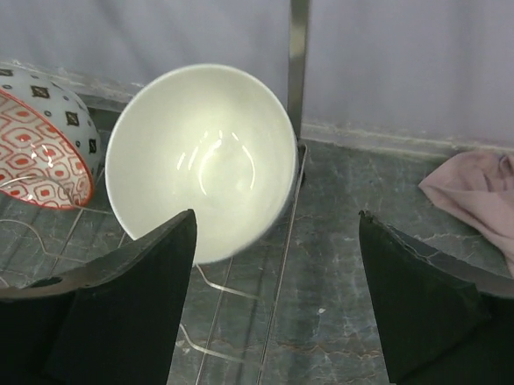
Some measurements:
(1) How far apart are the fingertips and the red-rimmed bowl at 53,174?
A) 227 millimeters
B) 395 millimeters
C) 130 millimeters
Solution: A
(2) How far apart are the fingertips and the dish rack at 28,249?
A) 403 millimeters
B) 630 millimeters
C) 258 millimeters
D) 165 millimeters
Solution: C
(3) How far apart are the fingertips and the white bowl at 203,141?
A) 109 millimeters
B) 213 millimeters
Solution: A
